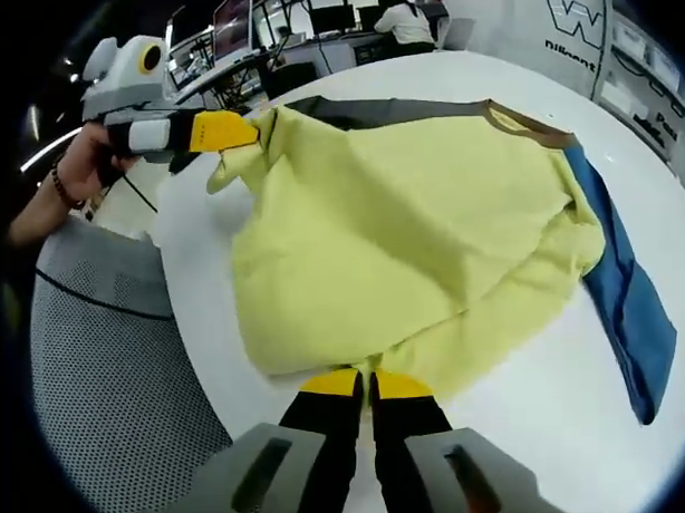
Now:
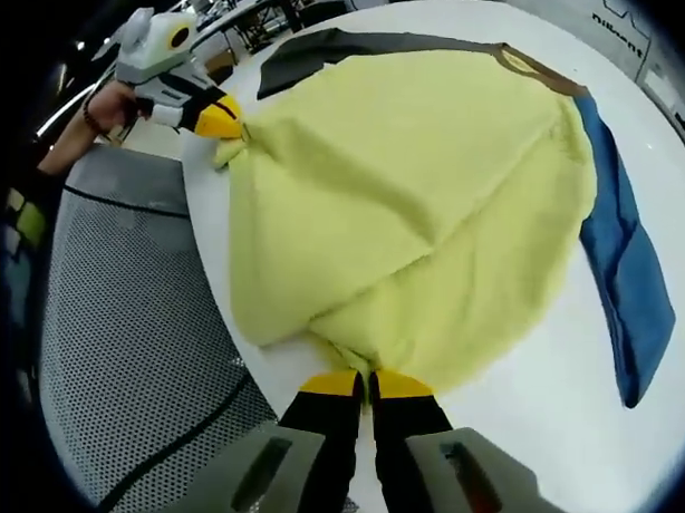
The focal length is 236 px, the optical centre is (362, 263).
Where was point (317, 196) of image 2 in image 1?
[339, 330]
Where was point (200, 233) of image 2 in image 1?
[192, 350]
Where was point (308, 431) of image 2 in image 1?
on the gripper
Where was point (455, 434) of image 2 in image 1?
on the gripper
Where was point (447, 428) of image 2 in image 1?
on the gripper
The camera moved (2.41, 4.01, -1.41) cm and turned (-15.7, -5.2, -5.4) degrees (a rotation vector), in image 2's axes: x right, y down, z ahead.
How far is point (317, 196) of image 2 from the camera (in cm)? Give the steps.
Match in image 1: (339, 330)
Lens distortion: small
Without the rotation = (339, 330) rotated by (15.7, 5.2, 5.4) degrees = (358, 262)
Shift in y = 262 - 196 = 66 px
Pixels from centre = 262 - 263 = -1 px
Depth = (focal length * move down - pixels from centre * move ahead) / shift = (236 * 4.01 - (-1) * (-1.41)) / 66 = (946.36 - 1.41) / 66 = 944.95 / 66 = 14.3 cm
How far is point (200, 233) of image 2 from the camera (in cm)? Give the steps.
Match in image 1: (192, 350)
Lens distortion: too large to triangulate
Estimated depth ~ 17.2 cm
